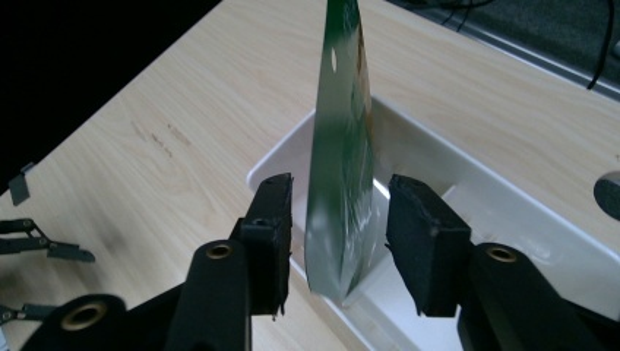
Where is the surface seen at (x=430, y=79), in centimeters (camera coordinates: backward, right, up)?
(-35.8, 13.7, 10.8)

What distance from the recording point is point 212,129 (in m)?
0.397

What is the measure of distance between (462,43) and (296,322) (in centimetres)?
35.4

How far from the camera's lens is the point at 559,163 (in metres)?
0.295

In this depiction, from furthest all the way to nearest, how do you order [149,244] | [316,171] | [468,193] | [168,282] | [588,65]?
[588,65], [149,244], [168,282], [468,193], [316,171]

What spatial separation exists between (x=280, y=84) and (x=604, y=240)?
0.358 meters

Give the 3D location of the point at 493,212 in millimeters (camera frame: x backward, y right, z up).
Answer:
(-256, 149, -30)

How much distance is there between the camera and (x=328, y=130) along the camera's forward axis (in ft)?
0.363

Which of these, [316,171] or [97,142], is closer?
[316,171]

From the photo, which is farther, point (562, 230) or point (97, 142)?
point (97, 142)

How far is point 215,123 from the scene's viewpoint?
39.9 centimetres

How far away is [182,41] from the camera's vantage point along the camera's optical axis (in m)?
0.473

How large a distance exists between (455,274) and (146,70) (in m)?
0.510

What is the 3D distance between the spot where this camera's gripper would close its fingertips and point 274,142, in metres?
0.266

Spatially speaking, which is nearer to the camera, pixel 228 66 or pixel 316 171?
pixel 316 171

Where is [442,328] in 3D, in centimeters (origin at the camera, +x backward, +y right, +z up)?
(-26.2, 11.0, -12.7)

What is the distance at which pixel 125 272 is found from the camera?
1.139 feet

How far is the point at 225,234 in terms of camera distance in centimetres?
33.8

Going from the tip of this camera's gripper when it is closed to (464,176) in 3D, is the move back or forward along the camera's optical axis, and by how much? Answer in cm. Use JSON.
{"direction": "forward", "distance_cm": 13.0}

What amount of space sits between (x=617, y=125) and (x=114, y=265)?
53.1 centimetres

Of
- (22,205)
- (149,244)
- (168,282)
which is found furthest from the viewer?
(22,205)

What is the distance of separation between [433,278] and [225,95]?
1.271 ft

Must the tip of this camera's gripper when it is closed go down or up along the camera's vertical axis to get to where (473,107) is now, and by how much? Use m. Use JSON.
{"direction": "up", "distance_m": 0.078}

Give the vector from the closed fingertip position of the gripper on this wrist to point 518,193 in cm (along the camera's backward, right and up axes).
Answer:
(-9.3, 12.7, -0.5)

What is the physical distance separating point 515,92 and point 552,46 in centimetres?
99.4

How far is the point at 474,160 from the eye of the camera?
220 mm

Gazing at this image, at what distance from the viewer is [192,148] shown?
1.286 feet
